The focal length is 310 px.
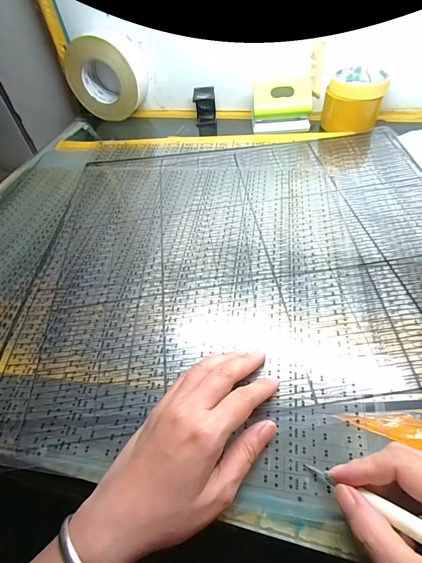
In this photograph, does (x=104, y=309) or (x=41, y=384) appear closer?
(x=41, y=384)

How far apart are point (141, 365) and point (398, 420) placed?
21.4cm

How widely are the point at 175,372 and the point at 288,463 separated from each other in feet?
0.378

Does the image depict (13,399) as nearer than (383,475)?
No

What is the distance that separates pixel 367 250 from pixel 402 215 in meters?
0.085

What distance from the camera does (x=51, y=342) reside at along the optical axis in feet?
1.015

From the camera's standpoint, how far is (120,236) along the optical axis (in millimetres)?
403

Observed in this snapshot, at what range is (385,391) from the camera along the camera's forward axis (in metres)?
0.248

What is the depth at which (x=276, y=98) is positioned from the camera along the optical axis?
538 mm

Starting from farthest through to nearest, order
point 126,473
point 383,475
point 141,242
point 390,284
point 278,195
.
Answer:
point 278,195 → point 141,242 → point 390,284 → point 126,473 → point 383,475

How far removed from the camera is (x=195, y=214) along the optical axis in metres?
0.419

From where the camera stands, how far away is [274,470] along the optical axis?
224 mm

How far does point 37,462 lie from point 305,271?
0.978 ft

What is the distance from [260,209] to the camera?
413mm

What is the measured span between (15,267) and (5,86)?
2.230ft

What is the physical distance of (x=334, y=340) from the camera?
28.0 centimetres

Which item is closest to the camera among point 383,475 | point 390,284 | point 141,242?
point 383,475

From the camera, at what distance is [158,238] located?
0.392m

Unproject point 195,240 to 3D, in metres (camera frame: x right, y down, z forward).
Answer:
(-0.020, -0.050, 0.384)

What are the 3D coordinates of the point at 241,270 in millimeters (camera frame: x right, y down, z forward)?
(34, -12, 346)

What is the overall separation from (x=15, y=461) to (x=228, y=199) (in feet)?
1.197

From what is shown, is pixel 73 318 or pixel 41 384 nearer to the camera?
pixel 41 384

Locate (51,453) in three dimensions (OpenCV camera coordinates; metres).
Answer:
(-0.127, 0.136, 0.247)
